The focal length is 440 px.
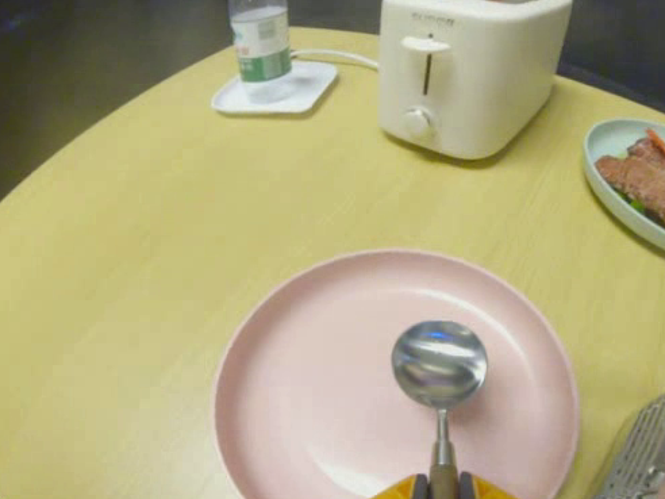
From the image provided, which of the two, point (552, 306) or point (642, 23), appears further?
point (642, 23)

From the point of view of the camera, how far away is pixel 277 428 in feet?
0.787

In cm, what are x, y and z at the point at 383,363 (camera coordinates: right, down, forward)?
(2.9, 7.9, 26.1)

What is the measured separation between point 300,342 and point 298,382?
0.097ft

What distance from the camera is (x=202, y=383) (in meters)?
0.278

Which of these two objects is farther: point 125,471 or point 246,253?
point 246,253

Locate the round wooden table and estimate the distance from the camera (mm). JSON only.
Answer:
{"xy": [89, 290], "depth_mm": 353}

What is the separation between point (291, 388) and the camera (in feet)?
0.843

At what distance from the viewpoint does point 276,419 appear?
244 millimetres

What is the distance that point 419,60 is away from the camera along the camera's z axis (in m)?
0.324

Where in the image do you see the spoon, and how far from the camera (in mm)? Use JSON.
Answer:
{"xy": [439, 363], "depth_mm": 185}

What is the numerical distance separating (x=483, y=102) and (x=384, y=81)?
9.4 cm

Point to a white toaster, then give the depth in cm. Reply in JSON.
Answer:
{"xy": [471, 66], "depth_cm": 30.4}

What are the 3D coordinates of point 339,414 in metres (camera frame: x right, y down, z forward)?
(0.001, 0.109, 0.243)

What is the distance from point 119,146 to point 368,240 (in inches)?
14.90

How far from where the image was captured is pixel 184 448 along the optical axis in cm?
24.8

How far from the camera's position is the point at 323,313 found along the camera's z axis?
28.8 cm

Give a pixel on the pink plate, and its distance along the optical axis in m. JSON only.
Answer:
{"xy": [308, 396], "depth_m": 0.253}

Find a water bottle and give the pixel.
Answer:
(258,19)

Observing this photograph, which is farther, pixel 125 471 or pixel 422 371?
pixel 125 471

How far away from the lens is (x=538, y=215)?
0.337 m

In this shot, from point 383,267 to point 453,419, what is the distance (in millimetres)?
122
